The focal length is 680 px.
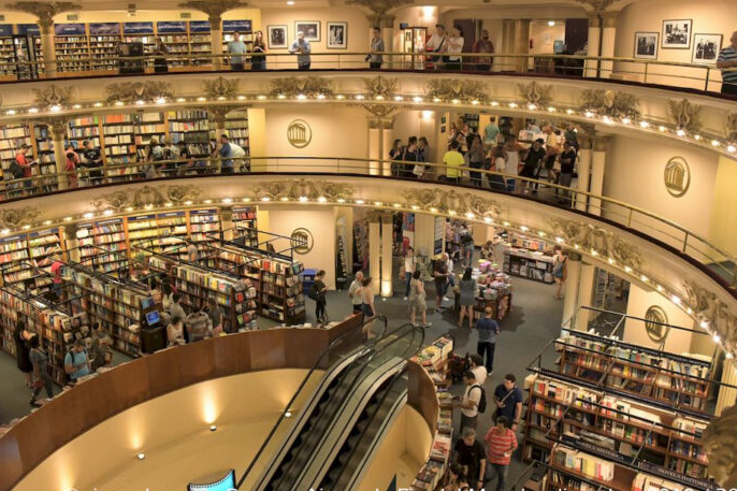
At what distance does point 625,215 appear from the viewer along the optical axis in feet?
52.4

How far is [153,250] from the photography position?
755 inches

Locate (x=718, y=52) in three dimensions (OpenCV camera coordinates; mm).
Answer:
(7310, -4043, 14279)

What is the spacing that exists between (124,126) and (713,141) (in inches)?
655

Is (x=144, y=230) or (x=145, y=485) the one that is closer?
(x=145, y=485)

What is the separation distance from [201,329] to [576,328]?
902cm

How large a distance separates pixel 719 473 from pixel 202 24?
74.2ft

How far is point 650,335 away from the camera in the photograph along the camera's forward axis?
15.6m

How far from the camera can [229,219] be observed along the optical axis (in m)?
20.3

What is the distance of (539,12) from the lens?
2116cm

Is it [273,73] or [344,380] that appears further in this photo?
[273,73]

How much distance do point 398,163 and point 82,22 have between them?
11187 millimetres

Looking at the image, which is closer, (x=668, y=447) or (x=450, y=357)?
(x=668, y=447)

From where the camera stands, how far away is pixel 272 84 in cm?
1905

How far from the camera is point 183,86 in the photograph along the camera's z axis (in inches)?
734

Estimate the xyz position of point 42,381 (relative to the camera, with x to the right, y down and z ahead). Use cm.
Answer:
(-662, 277, 1381)

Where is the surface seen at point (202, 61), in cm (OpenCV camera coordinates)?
(-551, -610, 2256)

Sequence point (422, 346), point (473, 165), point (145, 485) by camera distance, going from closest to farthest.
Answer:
point (145, 485) → point (422, 346) → point (473, 165)

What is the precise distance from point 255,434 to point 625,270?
8.40m

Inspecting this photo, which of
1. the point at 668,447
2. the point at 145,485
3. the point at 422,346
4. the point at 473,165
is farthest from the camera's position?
the point at 473,165

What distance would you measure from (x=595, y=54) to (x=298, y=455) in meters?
11.6

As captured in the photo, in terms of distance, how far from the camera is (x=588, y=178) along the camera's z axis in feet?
55.2

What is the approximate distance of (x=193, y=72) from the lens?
18.4 m
